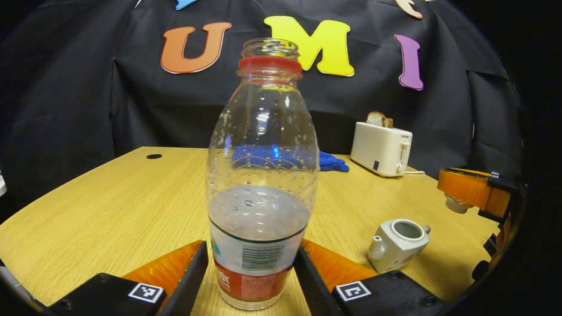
[request] what depth is pixel <345, 204> at
Report lengths in cm.
[reply] 32.1 cm
[request] Please report the distance between the lens and pixel <339, 171>. Report lengths in cm.
[reply] 50.2 cm
[request] What's the distance from my viewpoint to pixel <254, 308> in cm?
[reply] 11.1 cm
[request] Camera distance of pixel <203, 166> in cm?
[reply] 45.5 cm
[request] Depth to pixel <105, 74>, please. Report lengths in cm.
[reply] 45.6 cm
